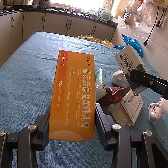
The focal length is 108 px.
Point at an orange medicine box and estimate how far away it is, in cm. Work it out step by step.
Position in the image: (74, 95)
Endpoints: (52, 95), (95, 97)
Span in pixels = √((95 - 52)² + (97 - 95)²) = 43 px
Physical span ≈ 4.5 cm
Distance = focal length · physical span / span in pixels = 108 · 4.5 / 43 = 11.3 cm
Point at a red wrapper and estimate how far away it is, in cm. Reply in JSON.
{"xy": [113, 95], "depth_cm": 16.8}
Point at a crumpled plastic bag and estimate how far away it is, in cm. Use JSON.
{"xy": [159, 109], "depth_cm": 18.1}
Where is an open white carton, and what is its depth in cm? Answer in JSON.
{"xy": [129, 109], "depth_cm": 17.3}
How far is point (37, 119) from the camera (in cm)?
8.8
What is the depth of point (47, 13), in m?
1.33
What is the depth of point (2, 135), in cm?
6.0
